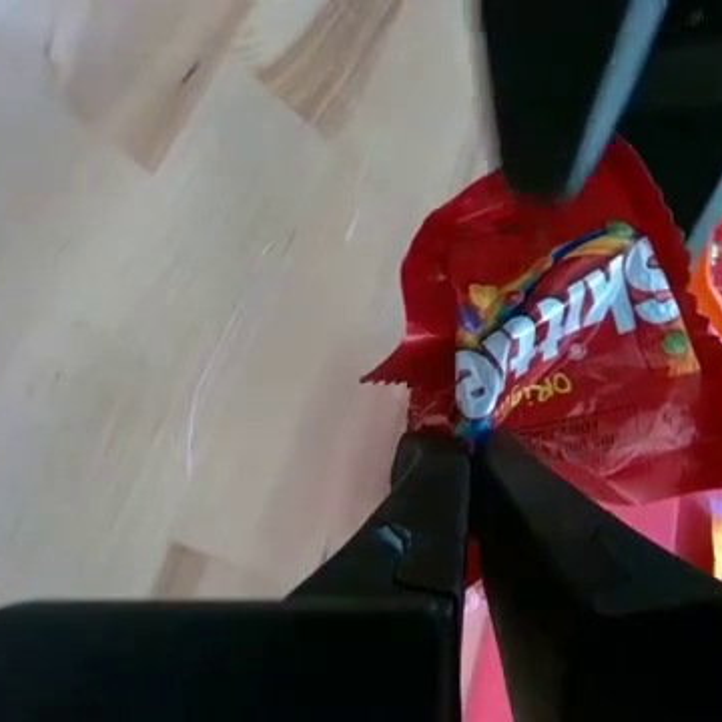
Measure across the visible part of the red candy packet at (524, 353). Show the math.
Actual span ≈ 4.9 cm
Edges: (406, 384), (695, 309)
Span in pixels = √((695 - 406)² + (384 - 309)²) = 299 px
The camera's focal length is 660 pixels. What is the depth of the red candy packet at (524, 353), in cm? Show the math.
Distance from the camera = focal length × actual span / span in pixels = 660 × 4.9 / 299 = 10.8 cm
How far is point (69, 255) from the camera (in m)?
0.149
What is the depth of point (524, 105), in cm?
8.8
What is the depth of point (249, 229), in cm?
18.5
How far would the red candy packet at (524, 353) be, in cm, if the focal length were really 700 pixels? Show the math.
Distance from the camera = focal length × actual span / span in pixels = 700 × 4.9 / 299 = 11.5 cm
